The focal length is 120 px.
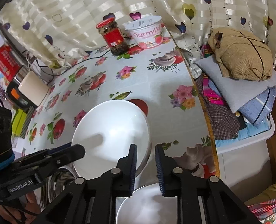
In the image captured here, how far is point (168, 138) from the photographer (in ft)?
0.579

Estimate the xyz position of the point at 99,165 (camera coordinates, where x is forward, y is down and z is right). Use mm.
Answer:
(150, 74, -55)

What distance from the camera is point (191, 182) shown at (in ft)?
0.195

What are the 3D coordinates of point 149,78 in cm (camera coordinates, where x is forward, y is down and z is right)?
(26.1, -7.7, 2.4)

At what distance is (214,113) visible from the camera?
1.346 ft

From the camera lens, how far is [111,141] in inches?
6.73

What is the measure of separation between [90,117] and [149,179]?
0.125 meters

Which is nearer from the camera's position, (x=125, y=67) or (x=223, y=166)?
(x=125, y=67)

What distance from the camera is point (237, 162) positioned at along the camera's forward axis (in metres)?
0.562

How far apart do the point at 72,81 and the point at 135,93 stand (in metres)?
0.331

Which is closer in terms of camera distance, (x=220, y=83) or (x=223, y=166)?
(x=220, y=83)

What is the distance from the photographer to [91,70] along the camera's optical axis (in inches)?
15.80

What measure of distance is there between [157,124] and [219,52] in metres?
0.368

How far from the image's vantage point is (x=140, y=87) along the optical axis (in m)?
0.255

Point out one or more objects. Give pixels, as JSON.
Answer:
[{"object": "white cylinder", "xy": [33, 88]}, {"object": "burlap sack", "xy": [241, 53]}]

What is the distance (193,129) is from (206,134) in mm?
23

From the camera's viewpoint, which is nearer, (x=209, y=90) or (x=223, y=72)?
(x=223, y=72)

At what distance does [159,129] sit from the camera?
190 millimetres
